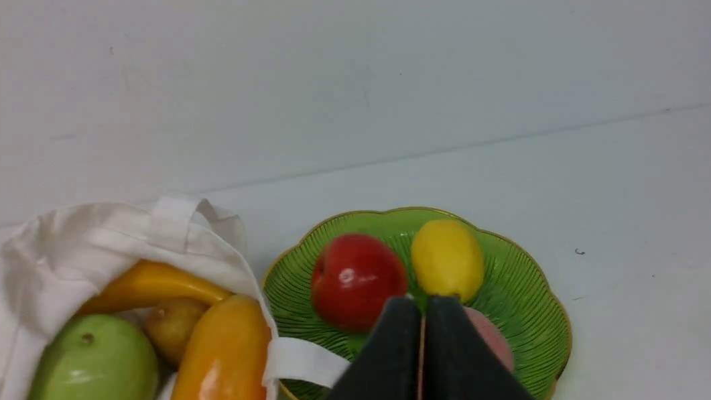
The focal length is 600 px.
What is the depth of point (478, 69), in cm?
71.4
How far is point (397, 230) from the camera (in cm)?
59.5
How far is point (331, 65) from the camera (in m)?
0.630
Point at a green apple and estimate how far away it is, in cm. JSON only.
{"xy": [94, 370], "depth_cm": 36.2}
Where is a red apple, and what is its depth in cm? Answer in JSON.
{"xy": [356, 280], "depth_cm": 45.8}
